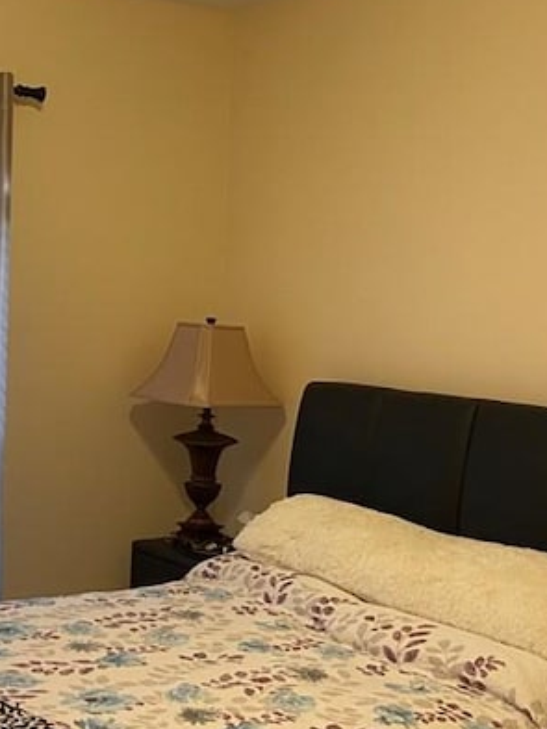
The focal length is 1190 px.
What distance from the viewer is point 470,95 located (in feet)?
11.9

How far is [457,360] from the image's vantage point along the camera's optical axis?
12.1ft

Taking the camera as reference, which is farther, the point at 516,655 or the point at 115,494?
the point at 115,494

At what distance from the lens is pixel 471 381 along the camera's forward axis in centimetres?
363

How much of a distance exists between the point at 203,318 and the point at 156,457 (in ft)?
1.86

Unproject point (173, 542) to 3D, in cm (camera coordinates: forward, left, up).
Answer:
(421, 35, -61)

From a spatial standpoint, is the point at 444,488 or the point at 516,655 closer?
the point at 516,655

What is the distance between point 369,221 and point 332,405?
0.64 metres

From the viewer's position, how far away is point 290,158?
14.3 feet

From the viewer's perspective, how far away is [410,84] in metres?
3.84

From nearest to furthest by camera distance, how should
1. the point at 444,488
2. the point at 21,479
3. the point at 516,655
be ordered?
the point at 516,655 < the point at 444,488 < the point at 21,479

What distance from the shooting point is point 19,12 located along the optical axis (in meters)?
4.04

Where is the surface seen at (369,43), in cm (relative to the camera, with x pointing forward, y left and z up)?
(399, -33, 110)

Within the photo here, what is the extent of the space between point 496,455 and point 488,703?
2.87 ft

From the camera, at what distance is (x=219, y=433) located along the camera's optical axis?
4.51m

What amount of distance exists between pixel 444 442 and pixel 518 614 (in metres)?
0.78

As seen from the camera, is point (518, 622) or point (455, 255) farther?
point (455, 255)

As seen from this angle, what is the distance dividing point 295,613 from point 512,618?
62cm

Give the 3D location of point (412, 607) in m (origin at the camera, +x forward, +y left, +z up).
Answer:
(2.97, -0.33, -0.58)

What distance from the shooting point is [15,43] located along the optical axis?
4041mm

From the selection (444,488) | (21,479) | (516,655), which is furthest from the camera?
(21,479)

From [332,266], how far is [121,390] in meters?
0.93

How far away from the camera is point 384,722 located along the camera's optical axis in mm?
2425
